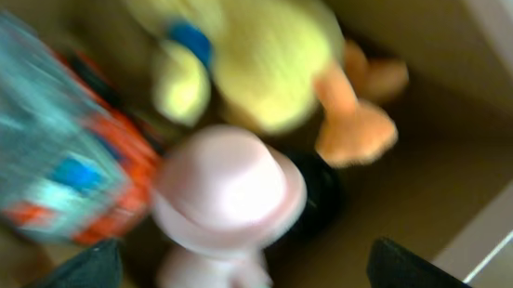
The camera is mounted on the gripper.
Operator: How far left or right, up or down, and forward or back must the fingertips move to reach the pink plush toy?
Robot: 6 mm left, 3 mm up and 33 mm forward to get there.
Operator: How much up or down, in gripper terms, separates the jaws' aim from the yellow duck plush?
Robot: Moving 63 mm up aligns it.
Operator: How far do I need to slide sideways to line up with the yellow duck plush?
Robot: That's 9 mm right.
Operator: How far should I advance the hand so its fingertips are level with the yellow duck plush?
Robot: Looks like 71 mm.
